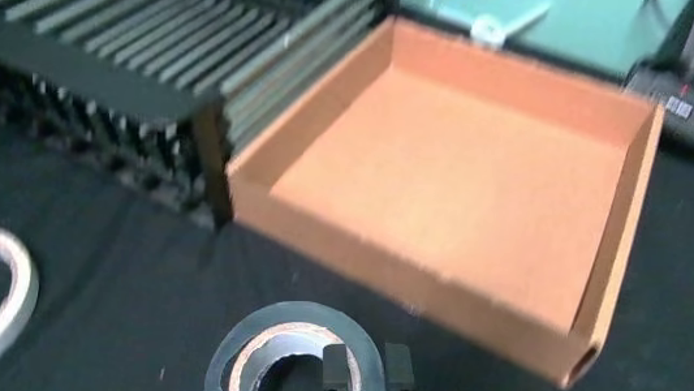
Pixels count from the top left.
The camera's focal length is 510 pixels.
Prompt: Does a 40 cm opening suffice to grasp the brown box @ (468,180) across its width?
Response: Yes.

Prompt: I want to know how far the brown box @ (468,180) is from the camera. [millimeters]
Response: Roughly 330 mm.

